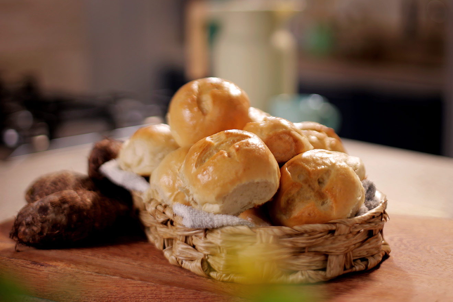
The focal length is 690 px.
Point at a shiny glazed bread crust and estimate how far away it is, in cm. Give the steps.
Location: (316, 189)
Endpoints: (270, 207), (358, 176)
Size in the image = sqrt((358 - 270)**2 + (207 - 176)**2) = 93 px
Real size ~ 8.5 cm
Distance from the camera = focal length * real size / size in the image = 690 * 8.5 / 93 = 63.1 cm
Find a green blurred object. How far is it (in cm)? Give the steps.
Location: (306, 109)
Endpoints: (271, 102), (340, 116)
Size in the image = sqrt((340 - 271)**2 + (116 - 102)**2) = 70 px
Real size ~ 10.7 cm
Distance from the camera = focal length * real size / size in the image = 690 * 10.7 / 70 = 105.5 cm
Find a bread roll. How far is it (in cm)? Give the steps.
Location: (229, 172)
Endpoints: (181, 177), (277, 168)
Size in the image = sqrt((277 - 181)**2 + (177 - 168)**2) = 96 px
Real size ~ 8.6 cm
Distance from the camera = focal length * real size / size in the image = 690 * 8.6 / 96 = 61.8 cm
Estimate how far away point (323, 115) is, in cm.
103.4
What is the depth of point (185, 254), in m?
0.654
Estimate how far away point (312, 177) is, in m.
0.630
